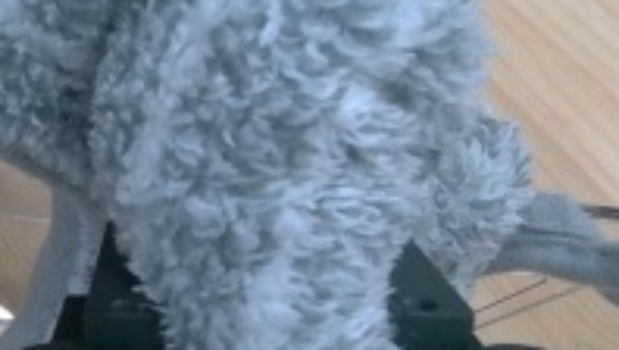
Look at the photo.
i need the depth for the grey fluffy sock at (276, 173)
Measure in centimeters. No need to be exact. About 7 centimeters.
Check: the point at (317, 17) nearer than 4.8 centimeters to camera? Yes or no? No.
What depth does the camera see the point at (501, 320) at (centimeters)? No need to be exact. About 26 centimeters.
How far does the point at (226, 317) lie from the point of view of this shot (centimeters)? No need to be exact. About 7 centimeters.
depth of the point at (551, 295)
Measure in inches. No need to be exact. About 10 inches.
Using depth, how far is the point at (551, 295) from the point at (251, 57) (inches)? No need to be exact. About 9 inches.
